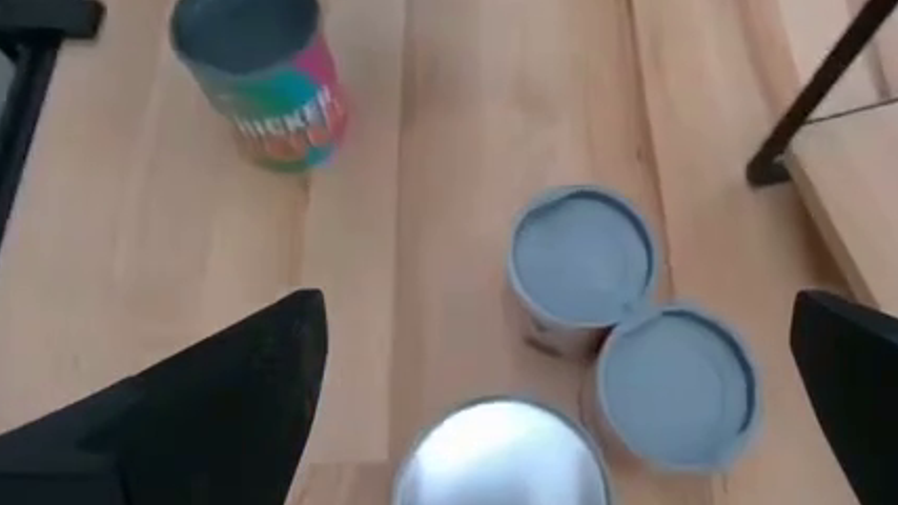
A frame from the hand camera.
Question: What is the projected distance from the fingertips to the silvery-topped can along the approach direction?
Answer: Roughly 6.8cm ahead of the tips.

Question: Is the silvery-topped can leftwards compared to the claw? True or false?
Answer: True

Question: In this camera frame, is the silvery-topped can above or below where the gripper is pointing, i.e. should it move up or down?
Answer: Go down.

